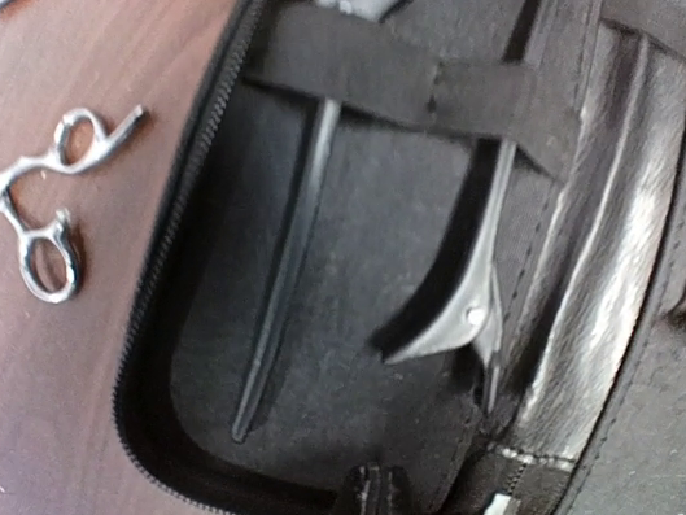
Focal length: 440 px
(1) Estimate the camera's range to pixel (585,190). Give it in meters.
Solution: approximately 0.089 meters
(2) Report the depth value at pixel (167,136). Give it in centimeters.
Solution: approximately 12.7 centimeters
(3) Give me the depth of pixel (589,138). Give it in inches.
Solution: approximately 3.5 inches
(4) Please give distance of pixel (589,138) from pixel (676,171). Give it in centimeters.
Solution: approximately 2.5 centimeters
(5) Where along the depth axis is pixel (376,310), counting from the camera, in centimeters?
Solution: approximately 9.9 centimeters
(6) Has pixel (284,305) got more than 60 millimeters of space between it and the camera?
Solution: yes
